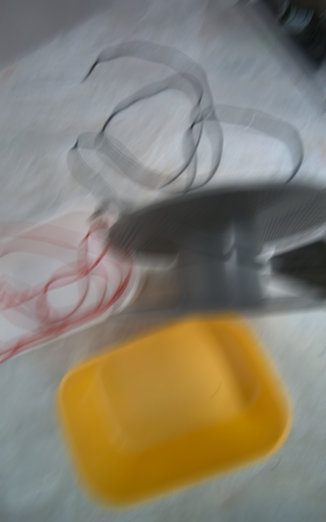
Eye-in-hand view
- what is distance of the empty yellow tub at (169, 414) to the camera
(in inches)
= 10.4
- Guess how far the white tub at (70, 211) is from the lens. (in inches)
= 10.3
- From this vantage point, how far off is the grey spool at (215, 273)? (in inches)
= 5.8
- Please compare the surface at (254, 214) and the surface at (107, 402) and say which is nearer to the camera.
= surface at (254, 214)
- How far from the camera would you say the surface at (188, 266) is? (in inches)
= 6.3
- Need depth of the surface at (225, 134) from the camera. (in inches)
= 12.3
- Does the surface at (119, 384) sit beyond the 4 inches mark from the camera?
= yes
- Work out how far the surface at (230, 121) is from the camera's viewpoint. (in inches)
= 12.4
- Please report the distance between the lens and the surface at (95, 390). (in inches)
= 10.9
